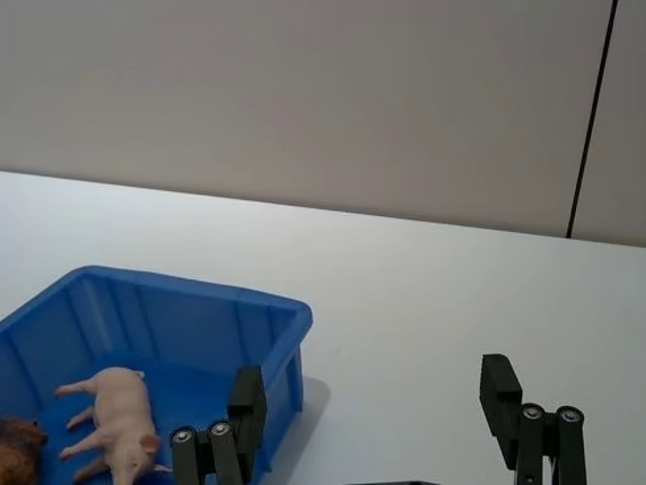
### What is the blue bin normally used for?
Storing or carrying things

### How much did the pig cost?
The photo can't show what the pig cost.

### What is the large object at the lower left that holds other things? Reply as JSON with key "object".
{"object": "blue plastic bin"}

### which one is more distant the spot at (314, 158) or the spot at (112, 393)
spot at (314, 158)

